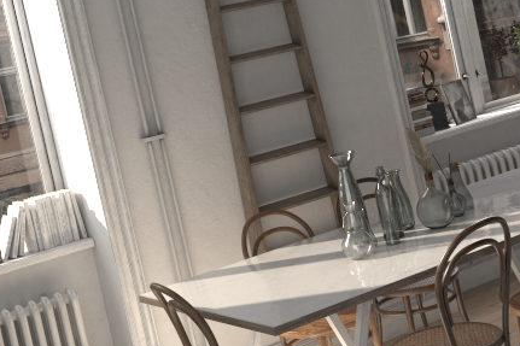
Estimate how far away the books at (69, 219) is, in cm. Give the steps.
Edge pixels: (61, 189), (74, 241)
Real size: about 26.1 cm
Size in the image = sqrt((74 - 61)^2 + (241 - 189)^2) = 54 px
Focal length: about 1070 px
Distance from the camera = focal length * real size / size in the image = 1070 * 26.1 / 54 = 517.2 cm
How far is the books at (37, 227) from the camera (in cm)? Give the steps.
Edge pixels: (26, 200), (45, 249)
Real size: about 25.6 cm
Size in the image = sqrt((45 - 26)^2 + (249 - 200)^2) = 53 px
Distance from the camera = focal length * real size / size in the image = 1070 * 25.6 / 53 = 516.8 cm
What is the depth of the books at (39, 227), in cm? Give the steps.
Edge pixels: (36, 196), (49, 248)
Real size: about 26.0 cm
Size in the image = sqrt((49 - 36)^2 + (248 - 196)^2) = 54 px
Distance from the camera = focal length * real size / size in the image = 1070 * 26.0 / 54 = 515.2 cm
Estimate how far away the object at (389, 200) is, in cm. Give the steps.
Edge pixels: (381, 166), (393, 244)
Real size: about 32.5 cm
Size in the image = sqrt((393 - 381)^2 + (244 - 166)^2) = 79 px
Distance from the camera = focal length * real size / size in the image = 1070 * 32.5 / 79 = 440.2 cm
